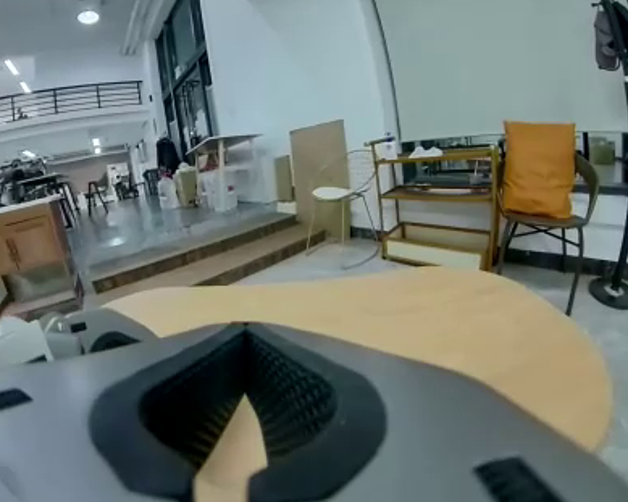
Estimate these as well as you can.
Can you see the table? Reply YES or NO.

YES

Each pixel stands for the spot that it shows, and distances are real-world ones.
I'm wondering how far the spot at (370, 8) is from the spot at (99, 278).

277 cm

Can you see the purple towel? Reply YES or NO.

NO

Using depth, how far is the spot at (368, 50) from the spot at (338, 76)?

32 cm

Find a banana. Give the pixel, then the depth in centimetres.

I don't see a banana.

